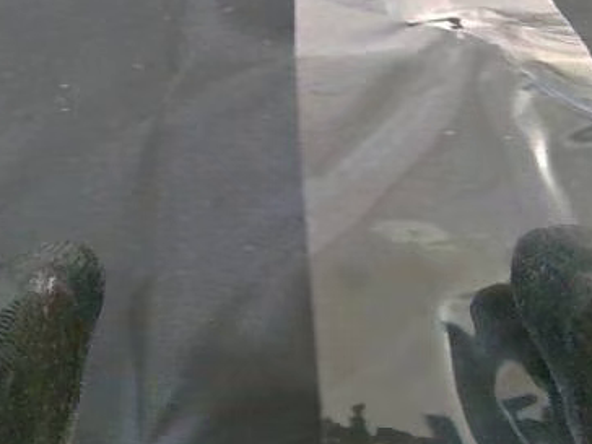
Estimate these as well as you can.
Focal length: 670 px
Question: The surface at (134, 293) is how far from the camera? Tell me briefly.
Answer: About 12.4 centimetres.

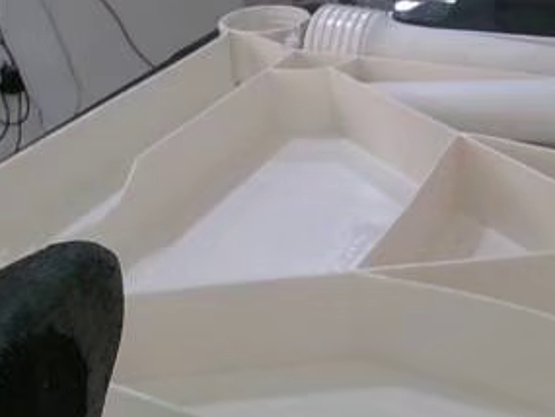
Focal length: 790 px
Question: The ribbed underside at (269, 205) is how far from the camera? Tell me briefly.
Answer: About 29.9 centimetres.

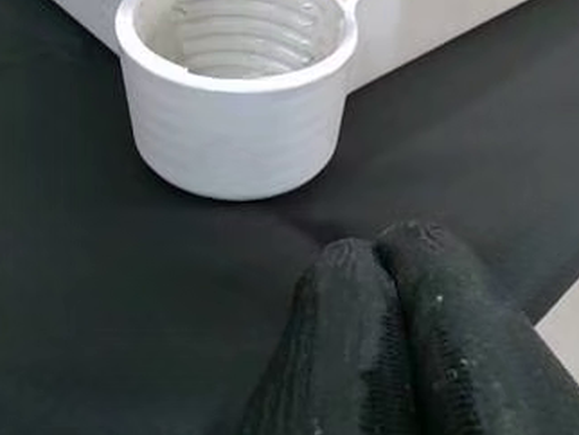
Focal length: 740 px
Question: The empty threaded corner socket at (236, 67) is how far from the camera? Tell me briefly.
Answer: About 22.7 centimetres.

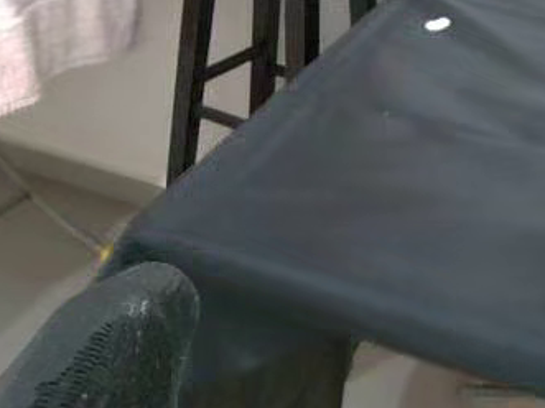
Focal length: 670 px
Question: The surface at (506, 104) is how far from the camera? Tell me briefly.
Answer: About 37.3 centimetres.

